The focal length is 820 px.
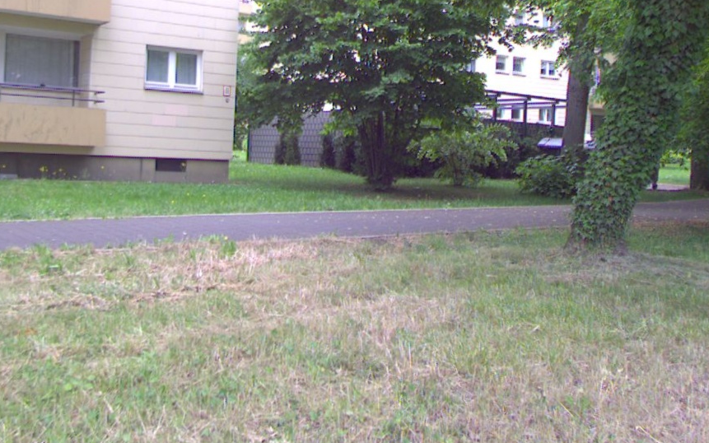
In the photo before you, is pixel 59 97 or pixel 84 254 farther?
pixel 59 97

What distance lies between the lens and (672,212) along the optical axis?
16.2 m

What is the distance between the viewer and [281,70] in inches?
812

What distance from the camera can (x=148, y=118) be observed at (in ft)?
60.9

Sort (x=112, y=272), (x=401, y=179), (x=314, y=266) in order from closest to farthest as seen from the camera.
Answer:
(x=112, y=272) → (x=314, y=266) → (x=401, y=179)

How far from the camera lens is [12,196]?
13.1 meters

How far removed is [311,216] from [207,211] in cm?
157

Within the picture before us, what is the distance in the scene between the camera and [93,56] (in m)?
17.7

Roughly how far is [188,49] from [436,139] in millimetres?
7514

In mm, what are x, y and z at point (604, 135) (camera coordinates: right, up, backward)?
(2620, 885, -8851)

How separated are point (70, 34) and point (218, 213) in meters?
8.88

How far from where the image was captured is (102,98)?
17877mm

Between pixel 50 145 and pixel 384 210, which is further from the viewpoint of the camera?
pixel 50 145

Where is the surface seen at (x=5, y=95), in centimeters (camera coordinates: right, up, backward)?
(-778, 267, -1750)

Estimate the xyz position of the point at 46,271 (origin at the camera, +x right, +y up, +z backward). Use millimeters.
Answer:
(-2541, -400, -6611)

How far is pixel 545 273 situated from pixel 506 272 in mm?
448

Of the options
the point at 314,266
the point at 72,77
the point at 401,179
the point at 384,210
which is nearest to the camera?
the point at 314,266

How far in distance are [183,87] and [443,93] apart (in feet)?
19.9

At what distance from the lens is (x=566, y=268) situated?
815 cm

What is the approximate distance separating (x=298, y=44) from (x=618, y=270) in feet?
40.1

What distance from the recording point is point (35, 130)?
16457 mm

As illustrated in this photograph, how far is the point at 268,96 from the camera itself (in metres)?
18.8

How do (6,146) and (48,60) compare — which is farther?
(48,60)
